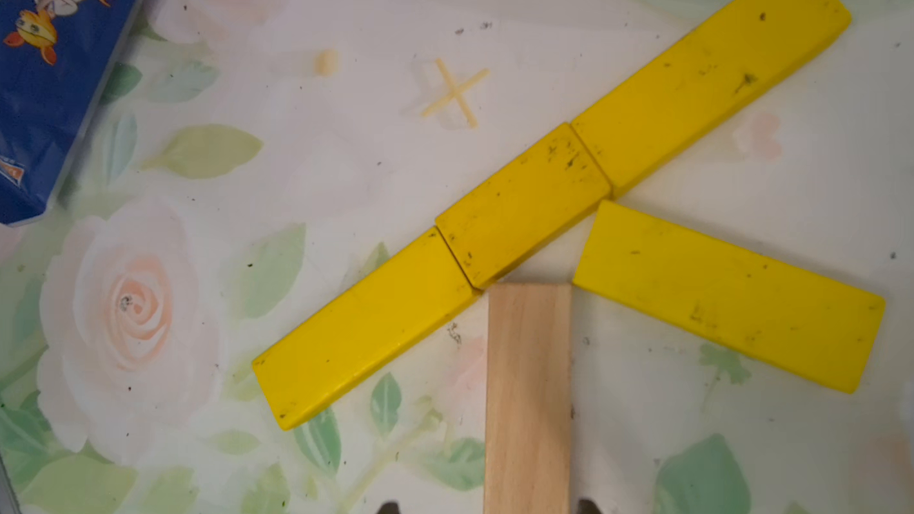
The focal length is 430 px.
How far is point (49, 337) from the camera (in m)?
0.21
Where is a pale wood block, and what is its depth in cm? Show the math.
Position in the image: (529, 310)
Opposite edges: (486, 425), (571, 427)
Size in the image = sqrt((571 - 486)^2 + (427 - 425)^2) = 85 px
Real size: about 2.9 cm
Depth = focal length * real size / size in the image = 430 * 2.9 / 85 = 14.7 cm
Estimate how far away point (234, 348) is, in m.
0.19
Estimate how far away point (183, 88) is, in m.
0.20
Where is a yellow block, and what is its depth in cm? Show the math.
Position in the image: (770, 310)
Opposite edges: (712, 341), (745, 250)
Size in the image = sqrt((745 - 712)^2 + (341 - 250)^2) = 97 px
Real size: about 3.0 cm
Depth = focal length * real size / size in the image = 430 * 3.0 / 97 = 13.3 cm
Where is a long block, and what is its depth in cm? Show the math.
Position in the image: (418, 291)
Opposite edges: (266, 397), (456, 263)
Size in the image = sqrt((456 - 266)^2 + (397 - 263)^2) = 232 px
Real size: about 9.0 cm
Depth = focal length * real size / size in the image = 430 * 9.0 / 232 = 16.7 cm
